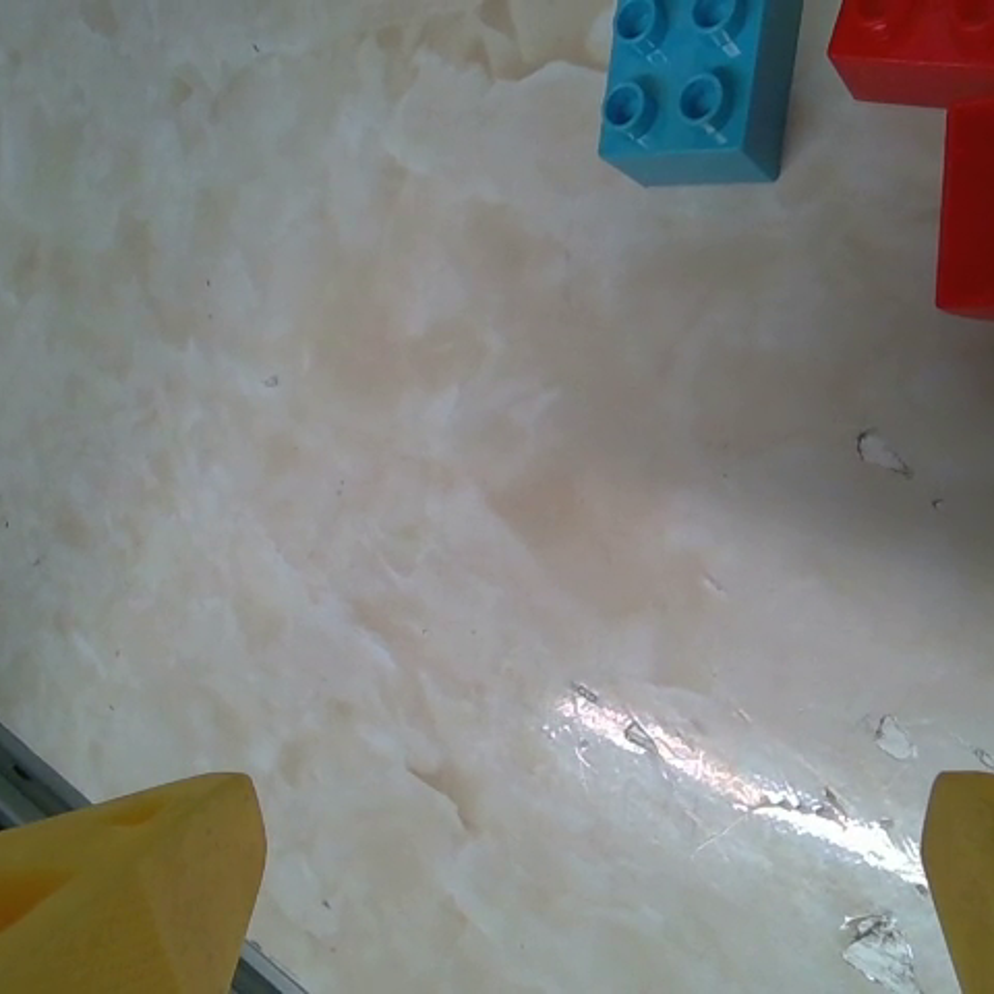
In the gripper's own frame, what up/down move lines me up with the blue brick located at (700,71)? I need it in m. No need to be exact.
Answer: up 0.08 m
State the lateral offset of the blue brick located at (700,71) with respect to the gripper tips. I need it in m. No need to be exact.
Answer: right 0.02 m
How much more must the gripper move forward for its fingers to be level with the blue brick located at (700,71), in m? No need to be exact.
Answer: approx. 0.10 m
